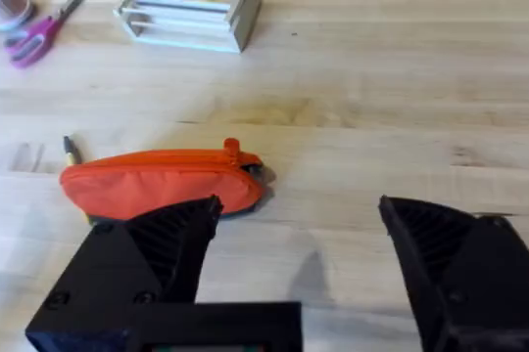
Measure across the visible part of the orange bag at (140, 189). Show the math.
Actual span ≈ 21.3 cm
Opposite edges: (72, 200), (250, 173)
Span in pixels = √((250 − 72)² + (200 − 173)²) = 180 px
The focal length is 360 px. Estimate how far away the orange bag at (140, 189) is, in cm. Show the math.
Depth = focal length × actual span / span in pixels = 360 × 21.3 / 180 = 42.6 cm
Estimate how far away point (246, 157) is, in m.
0.400
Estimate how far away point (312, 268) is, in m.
0.412
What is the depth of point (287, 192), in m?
0.450
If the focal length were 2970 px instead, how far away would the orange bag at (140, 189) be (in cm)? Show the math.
Depth = focal length × actual span / span in pixels = 2970 × 21.3 / 180 = 351.4 cm
